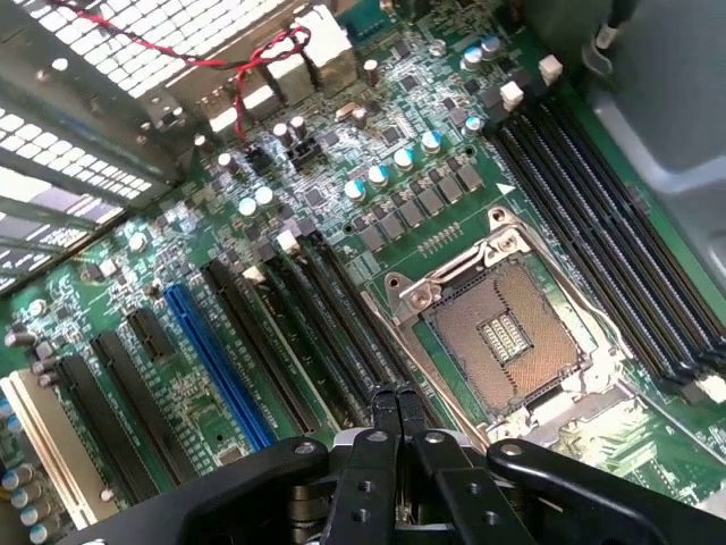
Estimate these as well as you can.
Can you estimate how far the empty processor socket at <499, 335> is from the surface at <514, 455>? In cm, please.
=> 10.1
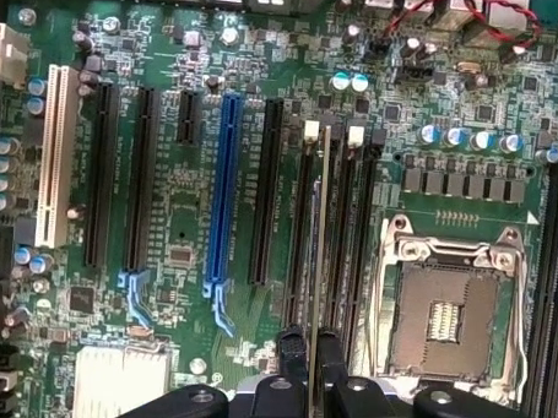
Can you estimate how far the bare processor socket at <449, 310> is from the surface at <142, 266>? In cm, please.
=> 15.4
